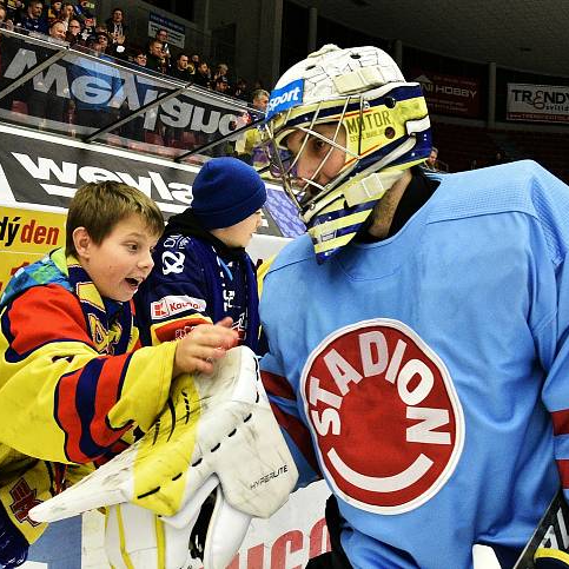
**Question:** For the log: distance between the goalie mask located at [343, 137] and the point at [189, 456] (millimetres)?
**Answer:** Looks like 472mm.

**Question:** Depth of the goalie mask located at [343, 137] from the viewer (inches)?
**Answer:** I'd say 50.8in.

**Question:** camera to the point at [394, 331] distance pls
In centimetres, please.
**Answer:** Looks like 119.8cm.

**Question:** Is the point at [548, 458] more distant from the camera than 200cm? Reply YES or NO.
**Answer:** NO

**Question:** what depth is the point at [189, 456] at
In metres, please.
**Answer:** Around 1.191m.

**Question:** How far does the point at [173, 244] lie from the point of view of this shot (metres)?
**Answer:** That's 2.027m.

